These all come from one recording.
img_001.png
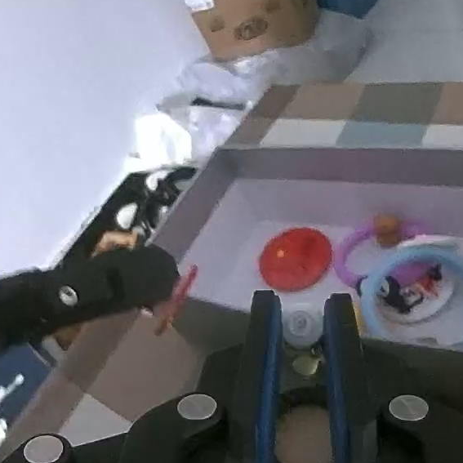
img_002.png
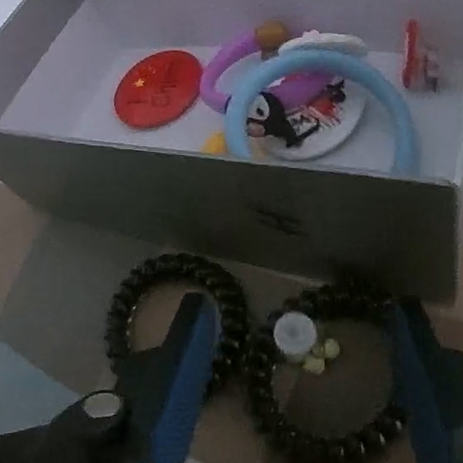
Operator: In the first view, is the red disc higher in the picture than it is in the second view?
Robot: no
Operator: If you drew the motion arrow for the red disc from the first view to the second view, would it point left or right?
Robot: left
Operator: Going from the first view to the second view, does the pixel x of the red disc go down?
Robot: yes
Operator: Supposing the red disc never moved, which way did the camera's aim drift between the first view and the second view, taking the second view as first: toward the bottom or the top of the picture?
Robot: the top
